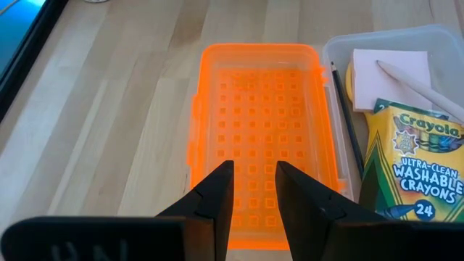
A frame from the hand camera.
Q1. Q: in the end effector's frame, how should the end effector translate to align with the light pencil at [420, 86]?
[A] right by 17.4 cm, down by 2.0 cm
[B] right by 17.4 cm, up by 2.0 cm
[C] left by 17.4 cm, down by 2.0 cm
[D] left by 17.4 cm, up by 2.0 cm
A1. B

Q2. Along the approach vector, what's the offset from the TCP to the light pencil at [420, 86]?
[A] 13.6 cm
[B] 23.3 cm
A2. A

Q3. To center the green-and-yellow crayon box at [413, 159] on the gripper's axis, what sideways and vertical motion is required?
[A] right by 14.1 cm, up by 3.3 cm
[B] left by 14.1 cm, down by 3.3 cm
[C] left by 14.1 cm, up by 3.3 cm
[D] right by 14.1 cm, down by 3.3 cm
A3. D

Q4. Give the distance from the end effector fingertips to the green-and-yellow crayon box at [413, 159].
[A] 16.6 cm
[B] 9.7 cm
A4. A

